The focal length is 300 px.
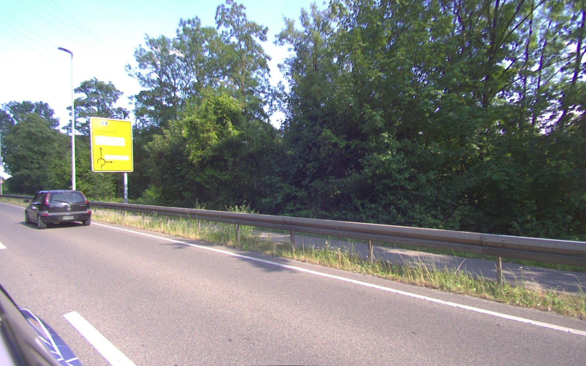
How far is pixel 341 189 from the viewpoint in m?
9.99

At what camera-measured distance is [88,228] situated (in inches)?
353

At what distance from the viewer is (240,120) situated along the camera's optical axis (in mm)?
15091

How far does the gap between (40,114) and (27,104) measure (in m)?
3.23

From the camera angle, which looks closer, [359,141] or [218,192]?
[359,141]

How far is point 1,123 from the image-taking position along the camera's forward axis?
70790 millimetres

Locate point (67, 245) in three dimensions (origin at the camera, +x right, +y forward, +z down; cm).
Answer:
(-575, 794, 162)

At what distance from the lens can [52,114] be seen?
77.0 meters

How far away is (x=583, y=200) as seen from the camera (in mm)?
6888

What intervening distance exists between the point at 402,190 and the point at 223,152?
28.8 ft

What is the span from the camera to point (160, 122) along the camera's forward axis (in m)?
31.9

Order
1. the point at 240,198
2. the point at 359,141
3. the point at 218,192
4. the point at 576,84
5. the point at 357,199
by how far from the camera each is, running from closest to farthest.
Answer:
the point at 576,84
the point at 357,199
the point at 359,141
the point at 218,192
the point at 240,198

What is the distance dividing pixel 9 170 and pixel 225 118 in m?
69.2

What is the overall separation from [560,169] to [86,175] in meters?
39.4

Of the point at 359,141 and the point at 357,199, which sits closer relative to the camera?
the point at 357,199

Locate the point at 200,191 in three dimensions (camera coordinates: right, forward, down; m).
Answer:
(-4.79, 16.68, 0.49)

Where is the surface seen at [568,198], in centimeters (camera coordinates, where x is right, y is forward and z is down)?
(612, 665, 35)

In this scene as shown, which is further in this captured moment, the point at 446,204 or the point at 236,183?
the point at 236,183

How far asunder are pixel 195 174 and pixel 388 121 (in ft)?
32.5

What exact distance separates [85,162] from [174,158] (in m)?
24.4

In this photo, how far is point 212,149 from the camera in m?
14.3

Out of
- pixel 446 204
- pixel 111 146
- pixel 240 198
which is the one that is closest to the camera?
pixel 446 204

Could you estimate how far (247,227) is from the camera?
336 inches
